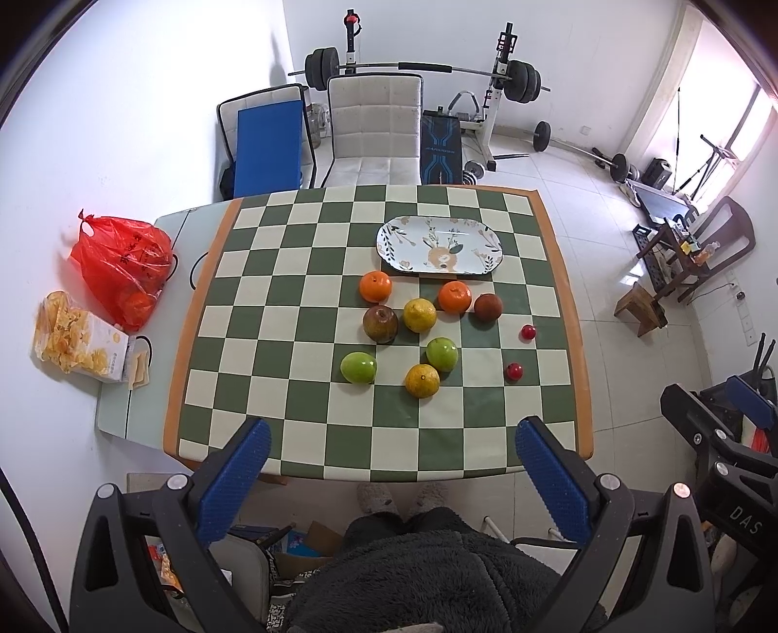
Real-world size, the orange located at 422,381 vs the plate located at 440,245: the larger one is the plate.
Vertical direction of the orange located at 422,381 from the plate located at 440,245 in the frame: down
